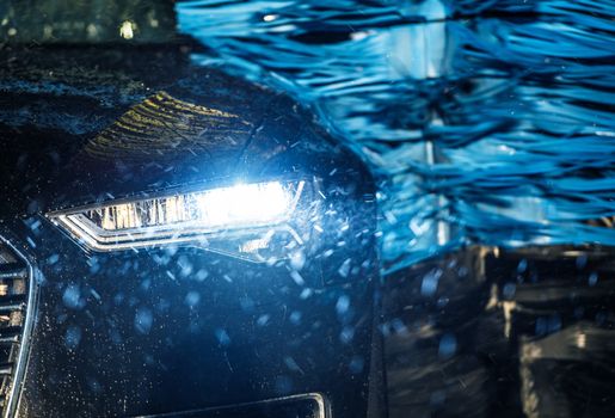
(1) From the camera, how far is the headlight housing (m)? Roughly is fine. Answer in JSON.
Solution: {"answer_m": 1.6}
